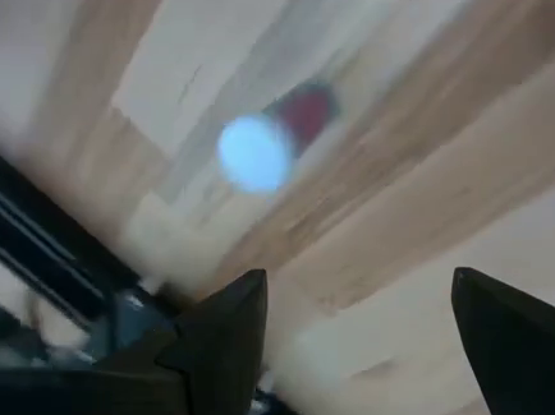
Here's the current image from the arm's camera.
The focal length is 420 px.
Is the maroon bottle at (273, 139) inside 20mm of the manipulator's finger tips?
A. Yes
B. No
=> B
